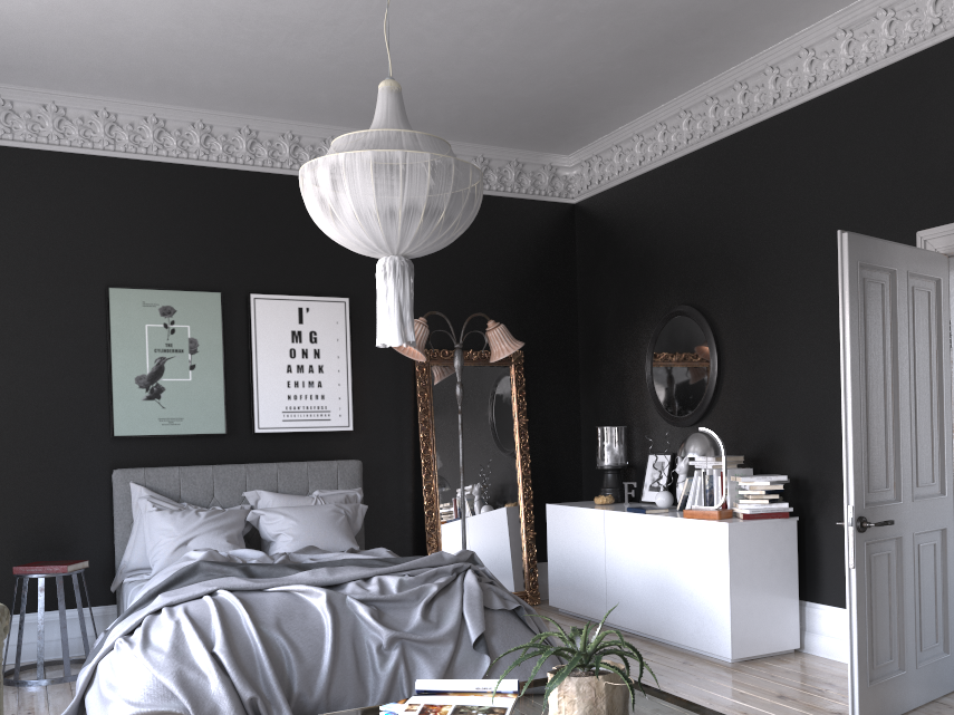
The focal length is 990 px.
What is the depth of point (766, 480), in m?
6.397
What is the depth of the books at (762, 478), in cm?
639.5
